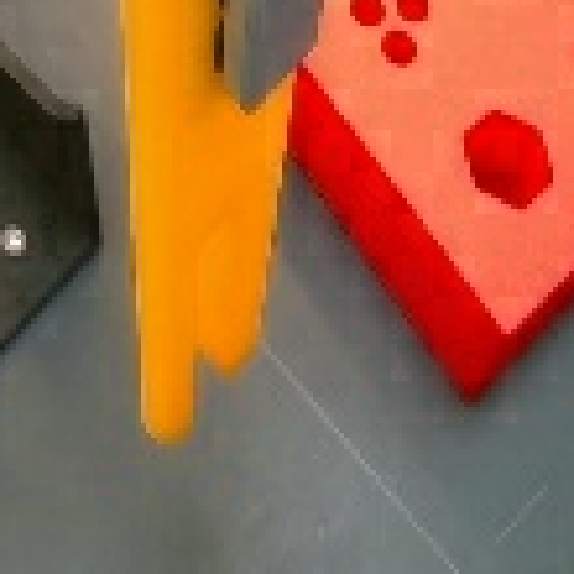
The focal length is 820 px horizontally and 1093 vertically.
Input: Report the depth value at the spot at pixel <435, 284>. [inches] Format: JSON
Output: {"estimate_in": 13.2}
Input: How far back from the lens is the spot at pixel <242, 315>? [inches] Format: JSON
Output: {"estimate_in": 8.8}
Input: Is the spot at pixel <310, 336> nearer than 7 inches to the camera or not? Format: JSON
Output: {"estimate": false}
Input: how far away is the spot at pixel <362, 430> from the spot at pixel <80, 560>
[inches] Format: JSON
Output: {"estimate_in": 4.7}
Input: The spot at pixel <310, 336> from the spot at pixel <221, 435>, distance? [inches] Format: JSON
Output: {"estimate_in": 2.0}
Input: Please estimate how far the spot at pixel <242, 315> lies from the spot at pixel <399, 393>. [inches] Format: JSON
Output: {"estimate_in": 5.7}
